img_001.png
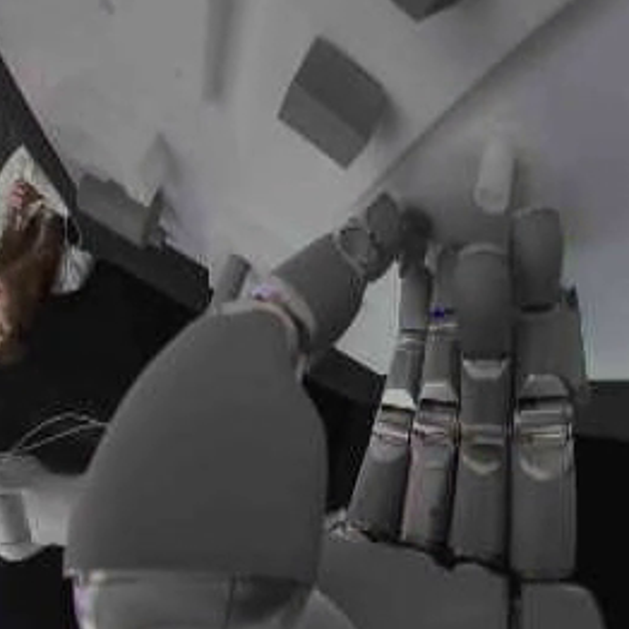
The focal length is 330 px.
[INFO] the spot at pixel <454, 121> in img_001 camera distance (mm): 80
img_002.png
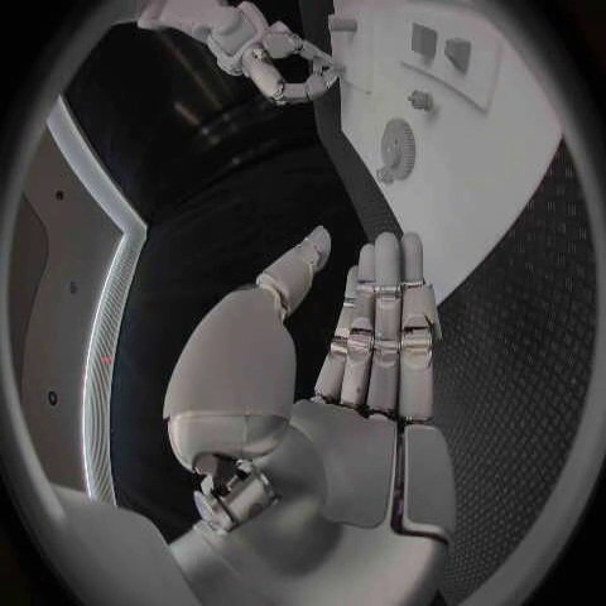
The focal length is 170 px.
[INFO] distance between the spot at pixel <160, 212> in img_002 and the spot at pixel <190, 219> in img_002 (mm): 460
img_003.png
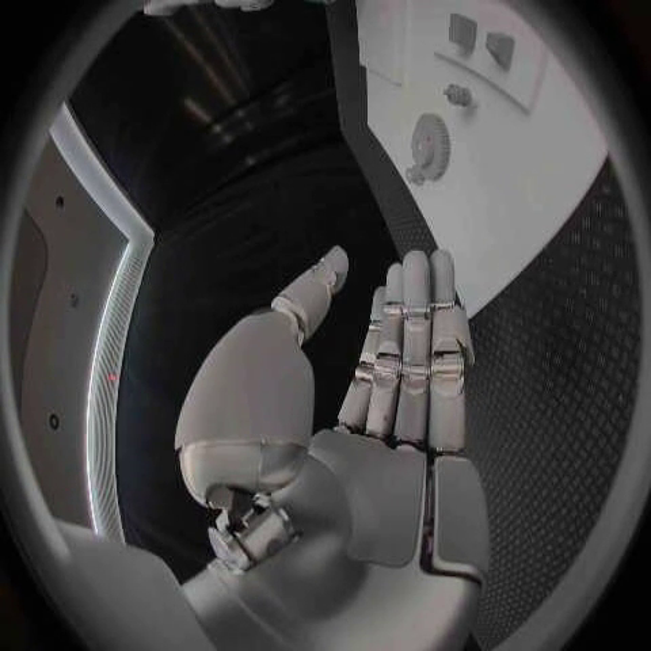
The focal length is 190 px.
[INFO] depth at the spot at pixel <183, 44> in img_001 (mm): 88
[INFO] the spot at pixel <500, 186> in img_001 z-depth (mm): 74
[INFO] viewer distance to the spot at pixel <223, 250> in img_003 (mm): 1340
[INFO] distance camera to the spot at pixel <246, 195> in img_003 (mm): 1422
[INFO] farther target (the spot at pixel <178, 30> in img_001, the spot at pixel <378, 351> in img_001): spot at pixel <378, 351> in img_001
